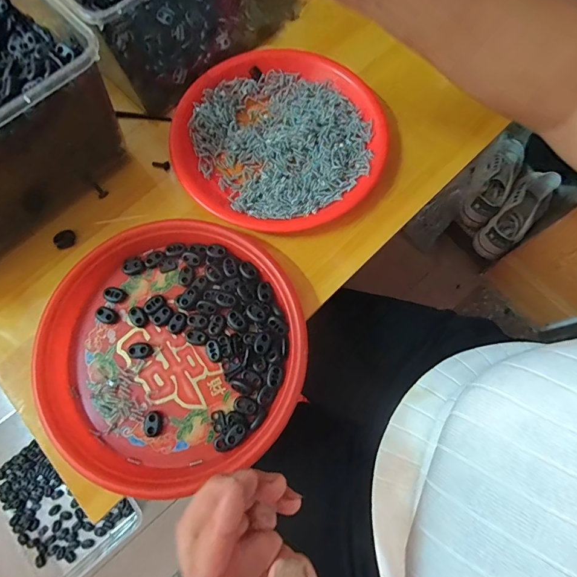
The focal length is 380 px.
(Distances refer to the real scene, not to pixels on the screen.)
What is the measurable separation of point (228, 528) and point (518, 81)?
0.322m

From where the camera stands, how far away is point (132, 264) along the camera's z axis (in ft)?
1.227

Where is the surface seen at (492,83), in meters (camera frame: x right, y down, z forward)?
(0.143, -0.145, 0.266)

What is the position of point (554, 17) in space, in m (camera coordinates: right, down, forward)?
(0.163, -0.167, 0.232)

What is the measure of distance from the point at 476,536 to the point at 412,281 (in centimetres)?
78.3

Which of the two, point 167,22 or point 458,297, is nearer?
point 167,22

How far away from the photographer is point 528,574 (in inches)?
7.41

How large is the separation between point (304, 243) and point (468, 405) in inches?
8.35

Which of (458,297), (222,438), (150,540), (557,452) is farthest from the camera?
(458,297)

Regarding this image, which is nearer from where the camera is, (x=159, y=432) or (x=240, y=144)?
(x=159, y=432)

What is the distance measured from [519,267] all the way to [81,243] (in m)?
0.807

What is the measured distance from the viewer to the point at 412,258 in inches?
37.67

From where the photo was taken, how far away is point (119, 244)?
1.205 feet

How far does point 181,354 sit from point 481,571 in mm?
264

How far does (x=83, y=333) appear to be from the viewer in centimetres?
36.3

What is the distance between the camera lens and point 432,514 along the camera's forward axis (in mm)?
234

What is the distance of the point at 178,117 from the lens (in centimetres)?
40.5

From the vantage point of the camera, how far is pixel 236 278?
0.365 m

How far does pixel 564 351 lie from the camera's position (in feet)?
0.770

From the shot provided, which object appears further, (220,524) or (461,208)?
(461,208)

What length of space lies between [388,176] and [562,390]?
25.7 cm

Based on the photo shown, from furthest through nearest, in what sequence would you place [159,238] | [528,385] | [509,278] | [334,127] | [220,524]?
[509,278], [334,127], [159,238], [528,385], [220,524]

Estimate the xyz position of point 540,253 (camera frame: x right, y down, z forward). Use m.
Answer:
(0.474, -0.068, 0.733)
